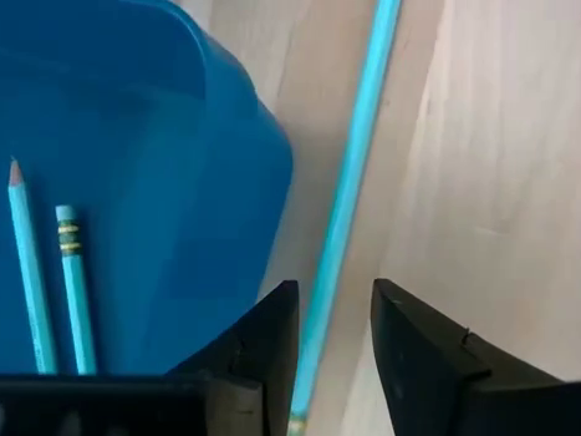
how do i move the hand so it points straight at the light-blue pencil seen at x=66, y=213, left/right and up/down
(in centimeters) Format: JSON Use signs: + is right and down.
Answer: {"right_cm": -10.4, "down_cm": -0.6}
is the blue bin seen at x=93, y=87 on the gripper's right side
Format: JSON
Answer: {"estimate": false}
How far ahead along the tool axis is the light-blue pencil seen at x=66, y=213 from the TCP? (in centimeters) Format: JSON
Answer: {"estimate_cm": 5.6}
